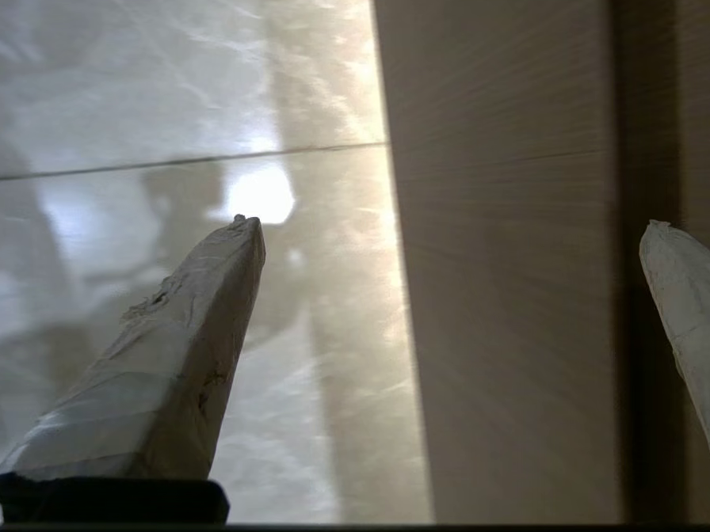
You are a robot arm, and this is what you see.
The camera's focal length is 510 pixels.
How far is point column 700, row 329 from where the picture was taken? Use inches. It's roughly 3.5 in from the lens.
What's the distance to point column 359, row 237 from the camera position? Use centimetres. It's roughly 62.6 cm from the lens.
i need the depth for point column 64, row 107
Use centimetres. I'd say 55.6 cm.
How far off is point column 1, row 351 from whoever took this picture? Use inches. Around 22.6 in.
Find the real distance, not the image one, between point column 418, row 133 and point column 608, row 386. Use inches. It's about 8.2 in.
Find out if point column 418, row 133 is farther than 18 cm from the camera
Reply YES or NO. YES
